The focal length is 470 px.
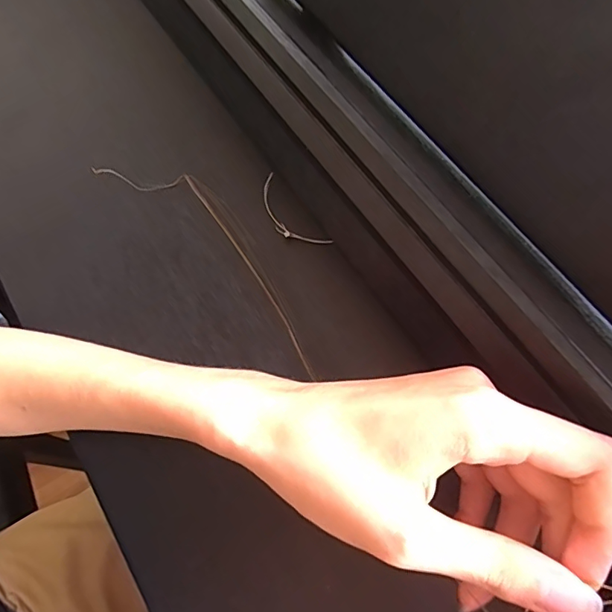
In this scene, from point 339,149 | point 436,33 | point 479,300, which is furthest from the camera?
point 436,33

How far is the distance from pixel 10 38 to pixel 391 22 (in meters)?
0.342

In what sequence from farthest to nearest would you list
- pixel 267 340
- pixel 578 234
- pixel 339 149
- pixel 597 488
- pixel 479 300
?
pixel 578 234 > pixel 267 340 > pixel 339 149 > pixel 479 300 > pixel 597 488

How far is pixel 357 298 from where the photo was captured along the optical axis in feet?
0.890

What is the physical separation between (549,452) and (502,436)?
0.66 inches

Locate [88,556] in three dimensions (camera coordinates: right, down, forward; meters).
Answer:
(-0.184, 0.212, 0.396)

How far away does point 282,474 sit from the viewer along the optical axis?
0.169 metres

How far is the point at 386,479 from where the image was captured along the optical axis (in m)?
0.157

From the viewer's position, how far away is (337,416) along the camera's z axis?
6.94 inches

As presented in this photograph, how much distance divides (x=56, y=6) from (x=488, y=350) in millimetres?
484

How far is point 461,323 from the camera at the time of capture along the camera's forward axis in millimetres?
218

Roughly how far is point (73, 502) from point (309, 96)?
1.372 feet

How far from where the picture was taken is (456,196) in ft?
0.744

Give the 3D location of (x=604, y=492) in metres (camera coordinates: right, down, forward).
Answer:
(0.098, 0.061, 0.153)

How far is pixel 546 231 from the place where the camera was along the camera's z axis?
0.504 meters

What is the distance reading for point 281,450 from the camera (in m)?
0.172

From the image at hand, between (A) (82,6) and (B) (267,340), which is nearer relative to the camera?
(B) (267,340)

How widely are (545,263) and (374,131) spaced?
104 millimetres

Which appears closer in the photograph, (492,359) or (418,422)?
(418,422)

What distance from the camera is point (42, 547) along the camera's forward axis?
401 mm

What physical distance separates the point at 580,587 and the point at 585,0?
0.482 meters

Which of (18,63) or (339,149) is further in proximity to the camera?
(18,63)

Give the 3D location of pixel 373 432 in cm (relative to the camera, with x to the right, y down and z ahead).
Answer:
(2.4, 4.4, 16.5)
